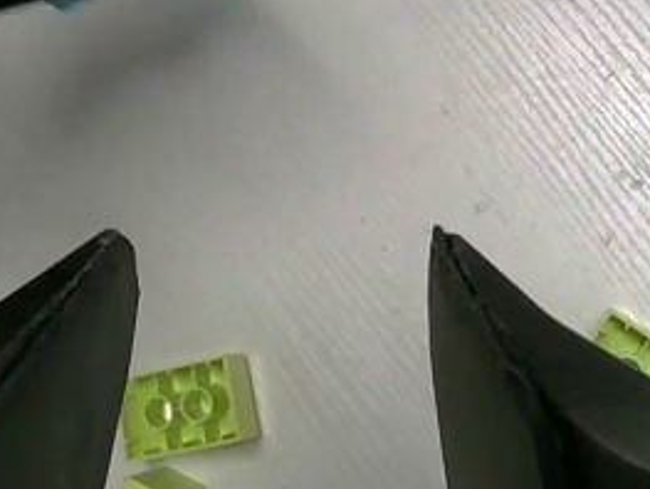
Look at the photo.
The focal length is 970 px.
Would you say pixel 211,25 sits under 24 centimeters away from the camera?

No.

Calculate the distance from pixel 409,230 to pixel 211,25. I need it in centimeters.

12.2 centimeters.

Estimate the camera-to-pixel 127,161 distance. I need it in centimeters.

40.7 centimeters.

